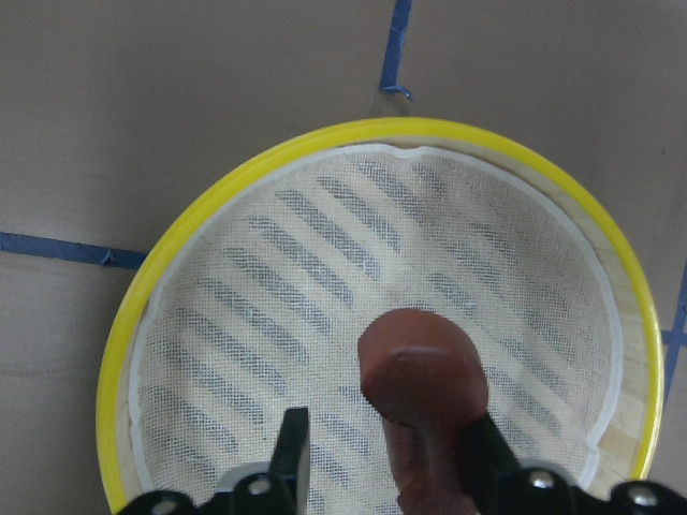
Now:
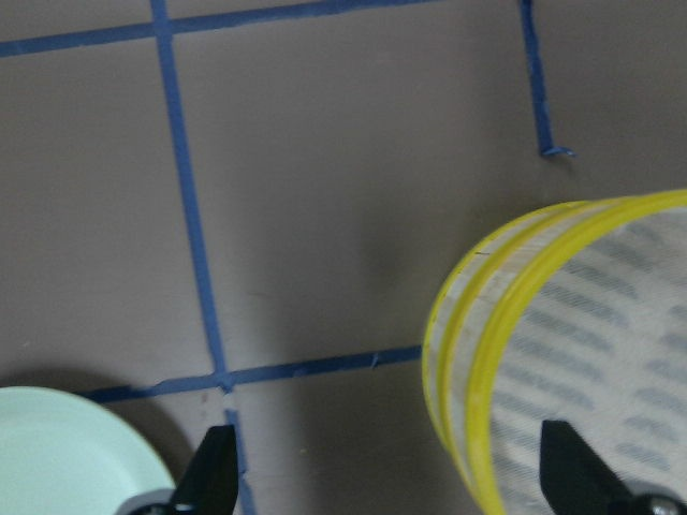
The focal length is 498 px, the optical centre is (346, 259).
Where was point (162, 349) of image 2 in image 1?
out of view
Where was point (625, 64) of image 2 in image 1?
[497, 28]
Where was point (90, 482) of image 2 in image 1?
out of view
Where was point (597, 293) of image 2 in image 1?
[356, 230]
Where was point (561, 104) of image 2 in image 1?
[419, 42]
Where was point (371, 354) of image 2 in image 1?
[106, 248]
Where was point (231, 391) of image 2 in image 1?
out of view
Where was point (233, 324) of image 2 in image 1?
out of view
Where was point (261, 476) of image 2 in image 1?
out of view
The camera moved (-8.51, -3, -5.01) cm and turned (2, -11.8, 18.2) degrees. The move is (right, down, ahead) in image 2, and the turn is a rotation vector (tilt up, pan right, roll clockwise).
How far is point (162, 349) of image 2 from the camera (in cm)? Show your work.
Match in image 1: out of view, so can't triangulate
Estimated depth ≈ 34.2 cm
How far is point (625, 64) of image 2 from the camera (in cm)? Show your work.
Match in image 1: (497, 28)
Lens distortion: small
With the camera's turn undone = (497, 28) rotated by (-2, 11.8, -18.2) degrees = (527, -21)
Parallax in x = 527 - 625 = -98 px
Pixels from centre = 527 - 346 = 181 px
Depth = (focal length × move right - pixels from centre × move ahead) / parallax = (498 × (-8.51) - 181 × (-5.01)) / (-98) = (-4237.98 - (-906.81)) / (-98) = -3331.17 / (-98) = 34.0 cm
